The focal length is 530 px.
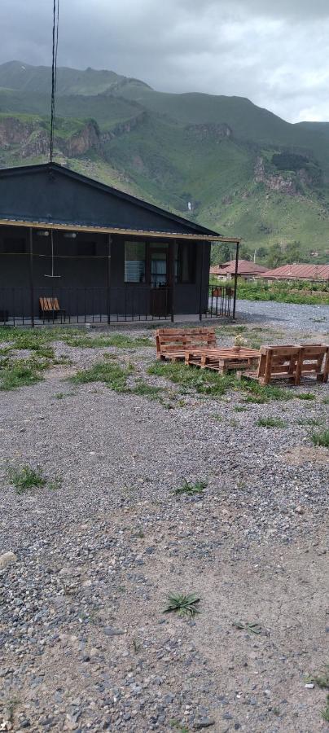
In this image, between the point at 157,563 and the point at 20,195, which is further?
the point at 20,195

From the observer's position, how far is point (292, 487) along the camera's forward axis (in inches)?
189

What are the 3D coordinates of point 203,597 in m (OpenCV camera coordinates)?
(0.24, 1.39, 3.21)

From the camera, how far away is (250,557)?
365cm

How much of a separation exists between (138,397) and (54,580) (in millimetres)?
4721

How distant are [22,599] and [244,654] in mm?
1324

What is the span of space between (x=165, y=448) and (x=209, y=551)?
6.84 ft

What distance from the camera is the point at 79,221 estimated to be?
17109 mm

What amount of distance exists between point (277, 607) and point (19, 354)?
902 centimetres

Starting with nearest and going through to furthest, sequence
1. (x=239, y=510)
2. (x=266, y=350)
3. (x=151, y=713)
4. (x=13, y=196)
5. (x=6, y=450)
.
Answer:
(x=151, y=713), (x=239, y=510), (x=6, y=450), (x=266, y=350), (x=13, y=196)

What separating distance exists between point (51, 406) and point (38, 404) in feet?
0.74

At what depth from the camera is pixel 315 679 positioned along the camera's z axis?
2582 millimetres

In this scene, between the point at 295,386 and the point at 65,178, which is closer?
the point at 295,386

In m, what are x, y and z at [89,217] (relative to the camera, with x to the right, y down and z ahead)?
(-2.46, -4.85, 17.36)

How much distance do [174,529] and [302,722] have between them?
176 centimetres

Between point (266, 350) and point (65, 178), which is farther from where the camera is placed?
point (65, 178)

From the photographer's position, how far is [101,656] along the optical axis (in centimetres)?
273

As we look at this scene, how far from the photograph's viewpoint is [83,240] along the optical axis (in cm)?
1703

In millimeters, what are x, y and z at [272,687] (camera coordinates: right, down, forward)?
(516, 1536, 2545)

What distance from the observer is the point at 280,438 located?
6059 millimetres

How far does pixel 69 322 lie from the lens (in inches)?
624

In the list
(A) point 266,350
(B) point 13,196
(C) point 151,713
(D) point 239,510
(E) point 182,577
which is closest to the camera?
(C) point 151,713

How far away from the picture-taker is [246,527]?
13.4 feet
